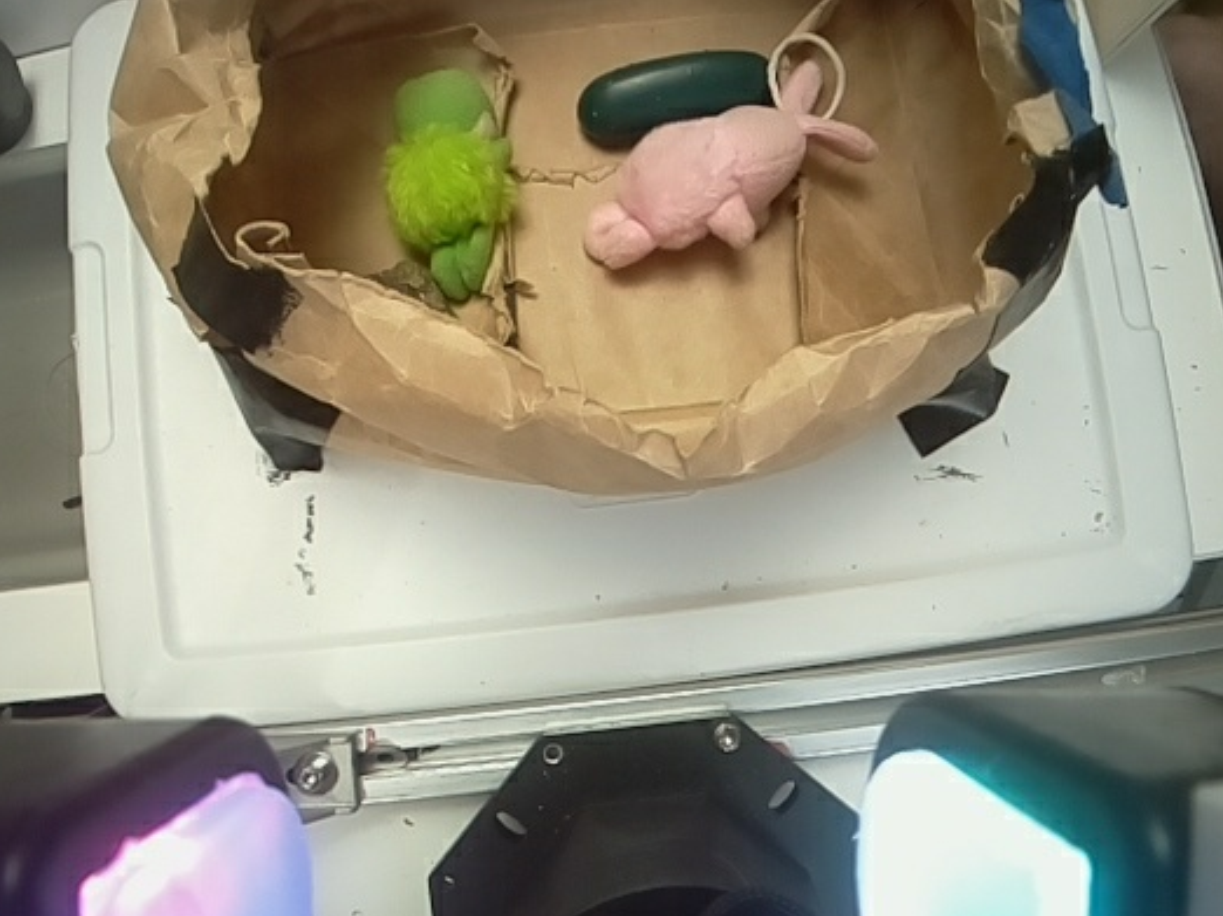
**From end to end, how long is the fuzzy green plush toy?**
around 7.7cm

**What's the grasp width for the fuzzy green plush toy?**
around 4.3cm

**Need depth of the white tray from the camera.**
around 28.6cm

